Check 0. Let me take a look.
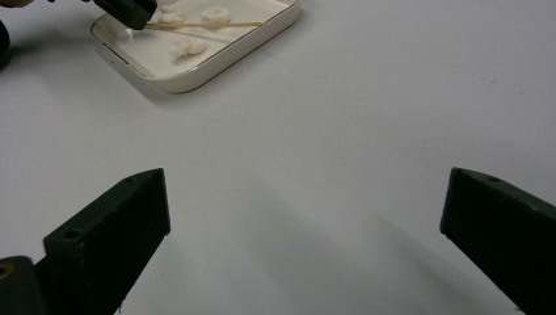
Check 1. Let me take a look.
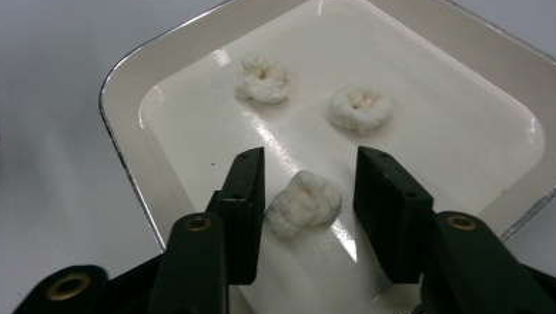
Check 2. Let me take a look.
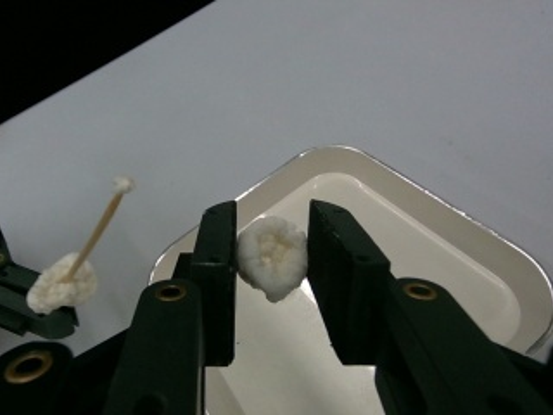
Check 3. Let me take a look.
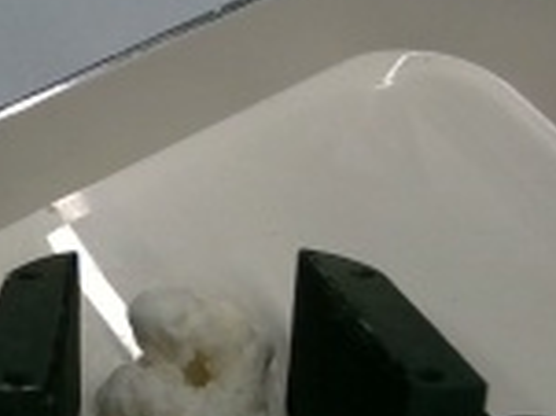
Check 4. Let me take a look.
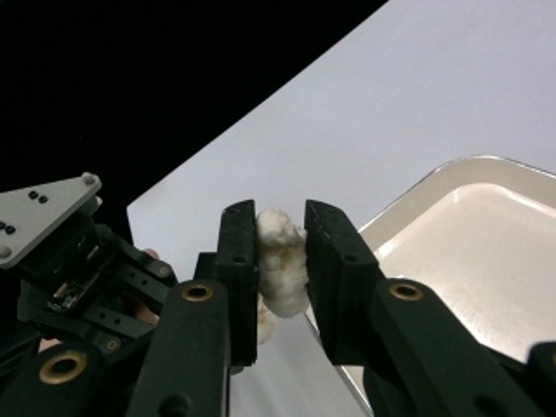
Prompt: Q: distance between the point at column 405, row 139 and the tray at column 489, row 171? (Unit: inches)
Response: 3.6

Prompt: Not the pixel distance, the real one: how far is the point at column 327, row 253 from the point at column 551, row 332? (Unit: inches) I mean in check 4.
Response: 5.9

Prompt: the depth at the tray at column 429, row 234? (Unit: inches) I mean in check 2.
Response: 8.0

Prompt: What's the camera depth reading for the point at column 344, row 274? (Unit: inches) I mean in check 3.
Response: 3.5

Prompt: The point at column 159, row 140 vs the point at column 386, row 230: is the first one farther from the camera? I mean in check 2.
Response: Yes

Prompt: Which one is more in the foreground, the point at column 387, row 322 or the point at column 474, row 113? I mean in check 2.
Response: point at column 387, row 322

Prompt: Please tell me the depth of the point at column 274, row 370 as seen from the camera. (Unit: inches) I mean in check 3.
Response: 4.3

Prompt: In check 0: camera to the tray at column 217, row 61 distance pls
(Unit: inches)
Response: 7.6

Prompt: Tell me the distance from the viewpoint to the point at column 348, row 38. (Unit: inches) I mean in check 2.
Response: 13.6

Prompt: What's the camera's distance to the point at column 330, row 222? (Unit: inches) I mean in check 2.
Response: 3.5

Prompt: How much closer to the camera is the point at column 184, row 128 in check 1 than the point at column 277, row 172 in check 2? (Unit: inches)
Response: 3.8

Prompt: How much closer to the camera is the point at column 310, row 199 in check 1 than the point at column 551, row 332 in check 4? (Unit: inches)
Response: 2.7

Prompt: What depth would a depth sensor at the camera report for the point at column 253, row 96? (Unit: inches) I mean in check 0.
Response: 7.3

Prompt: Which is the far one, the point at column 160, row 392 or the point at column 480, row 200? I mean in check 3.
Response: point at column 480, row 200

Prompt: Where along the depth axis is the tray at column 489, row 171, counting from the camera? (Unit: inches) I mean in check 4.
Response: 9.5

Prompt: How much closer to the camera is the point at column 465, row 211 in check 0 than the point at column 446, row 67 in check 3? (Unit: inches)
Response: 2.8

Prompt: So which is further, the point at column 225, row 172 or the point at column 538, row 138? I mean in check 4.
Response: point at column 225, row 172

